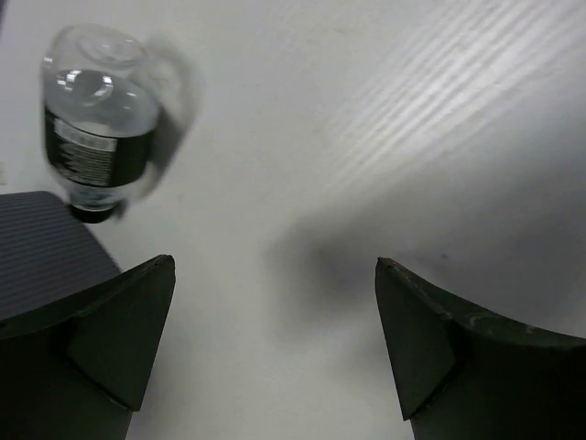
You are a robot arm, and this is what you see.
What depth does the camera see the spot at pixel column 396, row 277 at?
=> Estimated at 119 mm.
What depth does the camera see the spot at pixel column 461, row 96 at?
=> Estimated at 147 mm.
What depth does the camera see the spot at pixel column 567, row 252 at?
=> Estimated at 141 mm.
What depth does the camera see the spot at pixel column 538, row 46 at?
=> Estimated at 131 mm.
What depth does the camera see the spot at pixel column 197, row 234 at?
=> Estimated at 246 mm.
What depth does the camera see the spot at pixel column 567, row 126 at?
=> Estimated at 132 mm.
